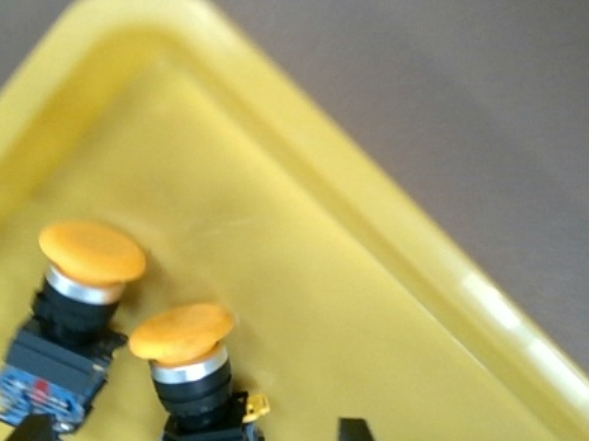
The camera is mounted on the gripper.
Determine the physical width of the yellow button located at 92,253. (in metres) A rough figure will do. Use a full sentence.
=> The yellow button located at 92,253 has a width of 0.04 m.
Please report the distance between the lens and the yellow tray. (in metres) A rough figure will do. Use a full sentence.
=> The camera depth at the yellow tray is 0.23 m.
For this image, determine the depth of the yellow button located at 92,253. (in metres) A rough figure will do. Use a full sentence.
=> The range from the camera to the yellow button located at 92,253 is 0.21 m.
